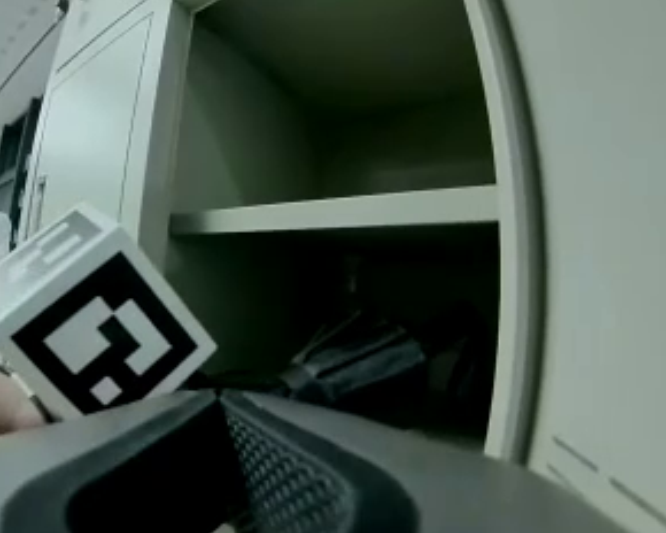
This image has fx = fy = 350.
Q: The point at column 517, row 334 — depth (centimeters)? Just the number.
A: 13.9
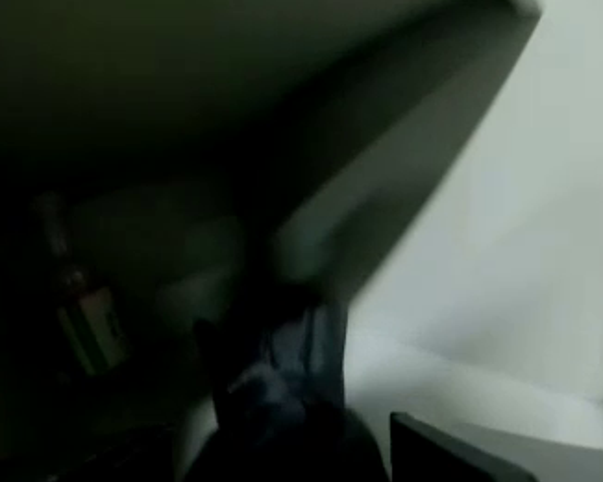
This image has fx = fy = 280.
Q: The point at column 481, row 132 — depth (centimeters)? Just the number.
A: 12.9
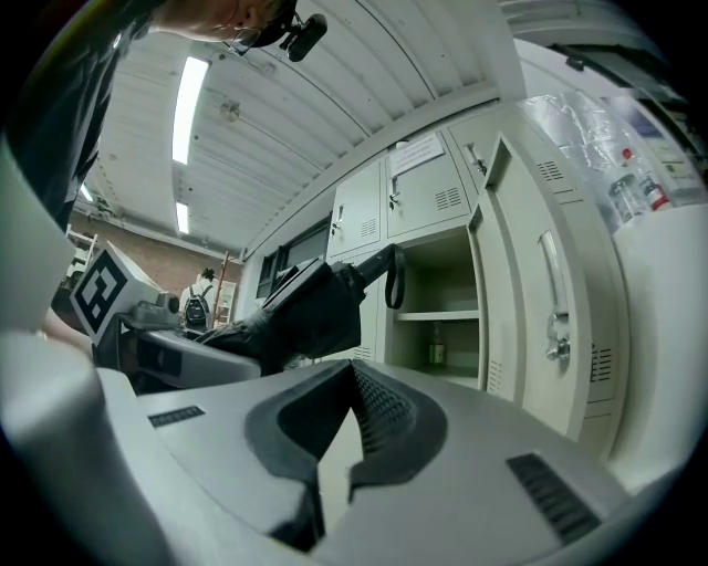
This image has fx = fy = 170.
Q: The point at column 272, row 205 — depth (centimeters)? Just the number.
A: 253.8
